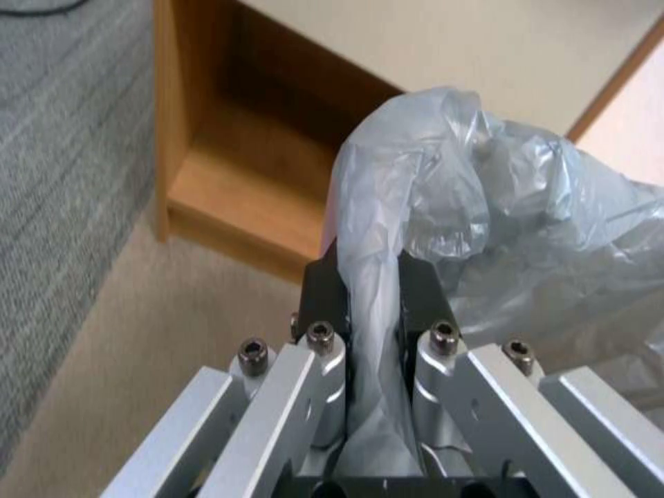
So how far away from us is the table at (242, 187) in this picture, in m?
~0.463 metres
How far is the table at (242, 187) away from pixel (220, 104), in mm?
~131 millimetres
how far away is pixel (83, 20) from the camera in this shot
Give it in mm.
~601 millimetres
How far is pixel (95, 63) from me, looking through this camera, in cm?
~56.4 centimetres
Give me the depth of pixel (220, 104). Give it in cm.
~52.4 centimetres
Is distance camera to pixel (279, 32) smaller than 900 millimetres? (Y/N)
Y
